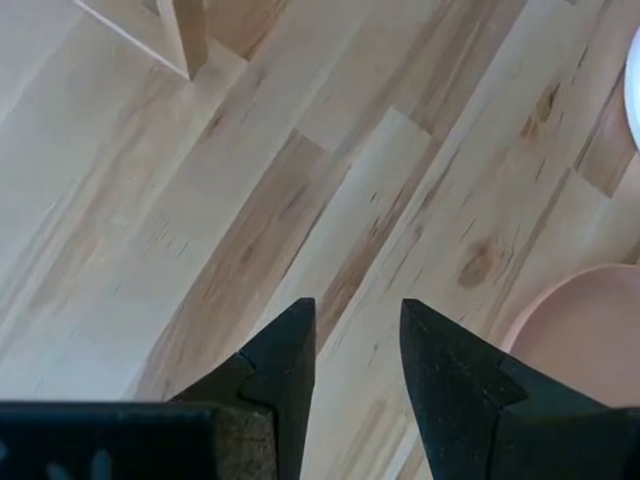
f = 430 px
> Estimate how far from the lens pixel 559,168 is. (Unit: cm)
30.7 cm
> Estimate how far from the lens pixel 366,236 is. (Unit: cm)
27.8 cm
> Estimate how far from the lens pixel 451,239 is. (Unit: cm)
28.9 cm
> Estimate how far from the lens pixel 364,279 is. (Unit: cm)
27.7 cm
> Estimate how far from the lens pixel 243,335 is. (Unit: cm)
26.1 cm
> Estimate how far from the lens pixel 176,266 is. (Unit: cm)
25.5 cm
